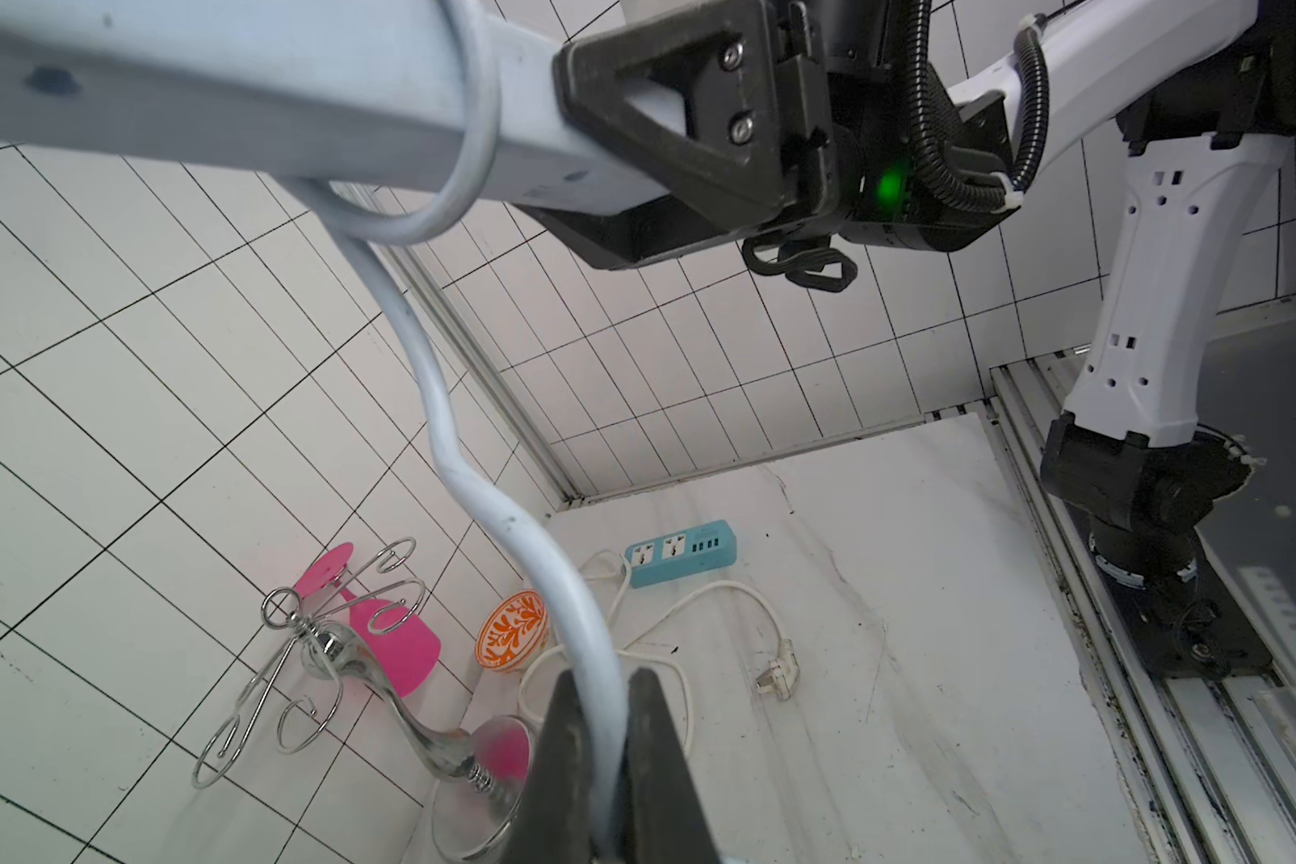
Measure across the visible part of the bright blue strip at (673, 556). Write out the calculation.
Physical size: about 14.1 cm
Edges: (632, 568), (736, 539)
Apparent size = sqrt((736 - 632)^2 + (568 - 539)^2) = 108 px
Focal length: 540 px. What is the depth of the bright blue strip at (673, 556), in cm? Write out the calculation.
Distance from the camera = focal length * physical size / apparent size = 540 * 14.1 / 108 = 70.5 cm
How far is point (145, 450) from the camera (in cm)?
53.0
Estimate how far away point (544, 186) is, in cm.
15.7
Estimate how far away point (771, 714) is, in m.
0.527
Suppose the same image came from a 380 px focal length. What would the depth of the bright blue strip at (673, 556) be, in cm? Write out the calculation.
Distance from the camera = focal length * physical size / apparent size = 380 * 14.1 / 108 = 49.6 cm
